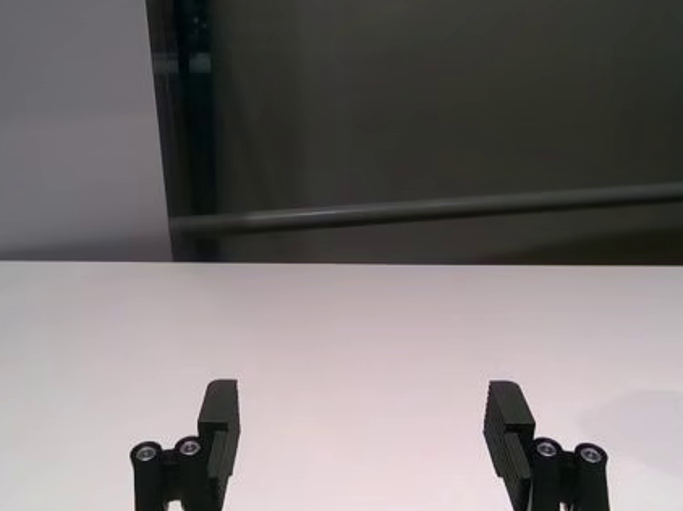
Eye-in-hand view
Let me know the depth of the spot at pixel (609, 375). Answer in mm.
The estimated depth of the spot at pixel (609, 375) from the camera is 358 mm.
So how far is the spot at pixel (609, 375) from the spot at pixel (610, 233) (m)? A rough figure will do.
The spot at pixel (609, 375) and the spot at pixel (610, 233) sit about 0.73 m from each other.
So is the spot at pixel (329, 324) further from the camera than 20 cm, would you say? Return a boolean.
true
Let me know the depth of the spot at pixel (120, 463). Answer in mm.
The depth of the spot at pixel (120, 463) is 294 mm.
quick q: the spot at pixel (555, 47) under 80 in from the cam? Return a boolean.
true
